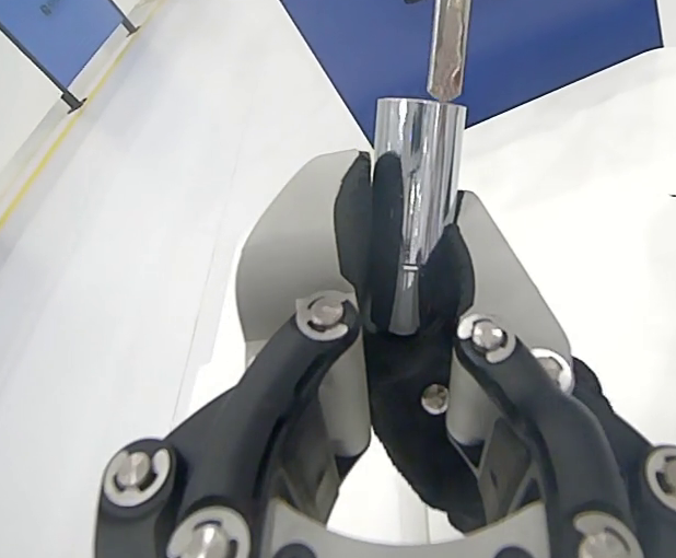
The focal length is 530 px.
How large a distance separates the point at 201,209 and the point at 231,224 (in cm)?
25.3

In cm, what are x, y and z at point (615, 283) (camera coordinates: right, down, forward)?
(21.9, 0.6, 39.5)

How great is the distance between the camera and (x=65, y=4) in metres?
4.384

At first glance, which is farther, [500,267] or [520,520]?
[500,267]

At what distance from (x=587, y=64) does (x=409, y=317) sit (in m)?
0.628

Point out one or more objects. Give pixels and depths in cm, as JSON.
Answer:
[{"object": "chrome lock", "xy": [418, 161], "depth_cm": 10.3}, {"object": "key", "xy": [453, 23], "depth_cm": 10.3}]

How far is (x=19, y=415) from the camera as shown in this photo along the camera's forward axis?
1901mm

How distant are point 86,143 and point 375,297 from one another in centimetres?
386.8

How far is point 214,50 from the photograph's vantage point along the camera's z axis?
3.452 meters

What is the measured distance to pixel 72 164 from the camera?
3.368 metres

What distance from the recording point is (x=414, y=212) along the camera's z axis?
10.5 cm

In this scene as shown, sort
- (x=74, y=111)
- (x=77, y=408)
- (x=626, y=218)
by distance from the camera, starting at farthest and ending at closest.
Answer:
(x=74, y=111), (x=77, y=408), (x=626, y=218)

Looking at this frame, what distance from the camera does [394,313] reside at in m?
0.109

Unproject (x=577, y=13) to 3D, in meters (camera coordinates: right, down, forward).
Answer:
(0.278, -0.309, 0.549)

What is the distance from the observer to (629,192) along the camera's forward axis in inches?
17.16

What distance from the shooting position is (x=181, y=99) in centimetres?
314.6

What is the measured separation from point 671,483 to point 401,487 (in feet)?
1.004
